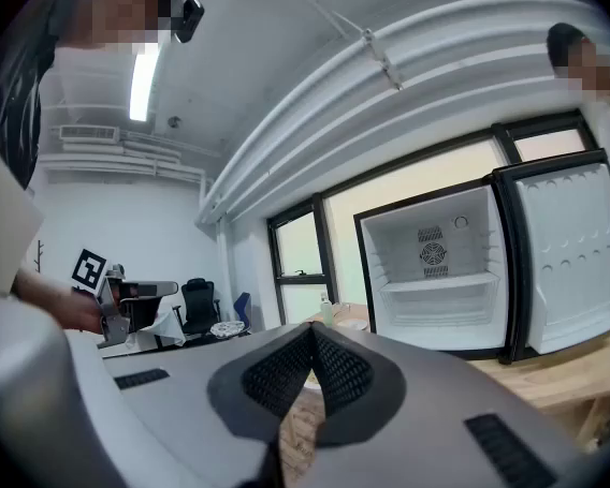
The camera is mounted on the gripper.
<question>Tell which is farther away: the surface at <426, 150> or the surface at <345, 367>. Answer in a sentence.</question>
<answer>Of the surface at <426, 150> and the surface at <345, 367>, the one sitting further away is the surface at <426, 150>.</answer>
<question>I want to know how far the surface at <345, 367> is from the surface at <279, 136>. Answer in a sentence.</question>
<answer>The 3D distance between the surface at <345, 367> and the surface at <279, 136> comes to 139.1 cm.</answer>
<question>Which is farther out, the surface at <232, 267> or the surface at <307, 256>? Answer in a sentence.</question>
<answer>When the surface at <232, 267> and the surface at <307, 256> are compared by camera distance, the farther is the surface at <232, 267>.</answer>
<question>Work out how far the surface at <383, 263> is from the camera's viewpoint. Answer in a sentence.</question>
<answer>The depth of the surface at <383, 263> is 55.7 cm.</answer>
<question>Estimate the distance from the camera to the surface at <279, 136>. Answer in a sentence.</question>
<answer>Relative to the camera, the surface at <279, 136> sits at a depth of 111.5 cm.</answer>
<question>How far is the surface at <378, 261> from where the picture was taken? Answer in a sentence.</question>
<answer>The photo places the surface at <378, 261> at a depth of 52.1 cm.</answer>
